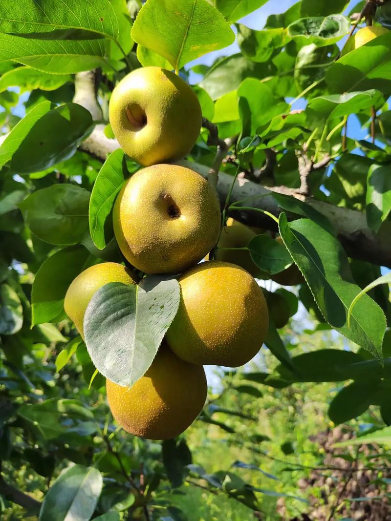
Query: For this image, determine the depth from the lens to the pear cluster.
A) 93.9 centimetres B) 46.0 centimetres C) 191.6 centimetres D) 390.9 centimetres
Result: B
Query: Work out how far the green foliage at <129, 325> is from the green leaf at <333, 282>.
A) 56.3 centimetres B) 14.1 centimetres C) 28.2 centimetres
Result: B
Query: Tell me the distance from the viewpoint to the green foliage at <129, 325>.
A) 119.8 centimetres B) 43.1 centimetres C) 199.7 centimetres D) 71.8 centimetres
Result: B
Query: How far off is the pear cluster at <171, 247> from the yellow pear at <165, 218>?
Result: 2.1 centimetres
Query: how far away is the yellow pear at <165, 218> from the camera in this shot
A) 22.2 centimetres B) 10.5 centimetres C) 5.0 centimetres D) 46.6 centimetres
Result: D
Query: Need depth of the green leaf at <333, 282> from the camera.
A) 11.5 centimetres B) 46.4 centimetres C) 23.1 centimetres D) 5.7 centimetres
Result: B
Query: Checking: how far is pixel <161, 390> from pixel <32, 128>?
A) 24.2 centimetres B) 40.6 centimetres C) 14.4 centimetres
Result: A
